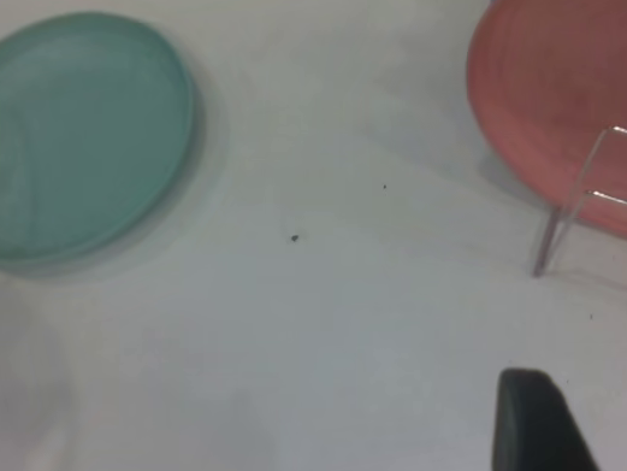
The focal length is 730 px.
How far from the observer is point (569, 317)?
40.1cm

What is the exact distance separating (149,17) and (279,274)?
9.59 inches

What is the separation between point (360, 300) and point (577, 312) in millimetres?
120

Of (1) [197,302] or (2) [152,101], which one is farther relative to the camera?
(2) [152,101]

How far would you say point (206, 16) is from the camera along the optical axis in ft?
1.806

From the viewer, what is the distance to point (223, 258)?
459mm

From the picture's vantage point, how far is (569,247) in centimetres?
41.8

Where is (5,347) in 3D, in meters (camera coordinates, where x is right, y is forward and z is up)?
(-0.191, 0.462, -0.070)

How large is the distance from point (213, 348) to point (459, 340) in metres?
0.143

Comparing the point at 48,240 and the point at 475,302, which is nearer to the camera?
the point at 475,302

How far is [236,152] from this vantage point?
19.39 inches

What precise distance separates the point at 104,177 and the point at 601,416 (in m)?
0.340

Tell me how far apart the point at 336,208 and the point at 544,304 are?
13.7 centimetres

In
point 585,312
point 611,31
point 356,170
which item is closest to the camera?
point 611,31

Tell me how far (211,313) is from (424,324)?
0.422ft

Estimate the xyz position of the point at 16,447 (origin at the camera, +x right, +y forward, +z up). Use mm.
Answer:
(-173, 433, -124)

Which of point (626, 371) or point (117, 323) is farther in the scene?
point (117, 323)

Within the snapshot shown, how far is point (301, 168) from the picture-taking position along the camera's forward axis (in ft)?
1.565

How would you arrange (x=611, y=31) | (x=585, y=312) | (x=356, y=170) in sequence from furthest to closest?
(x=356, y=170) → (x=585, y=312) → (x=611, y=31)

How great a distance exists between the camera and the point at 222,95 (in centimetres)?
51.6

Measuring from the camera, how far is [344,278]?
437 millimetres

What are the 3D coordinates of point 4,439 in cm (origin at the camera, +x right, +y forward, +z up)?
(-18.1, 43.6, -12.0)

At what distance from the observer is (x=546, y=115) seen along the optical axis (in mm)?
400
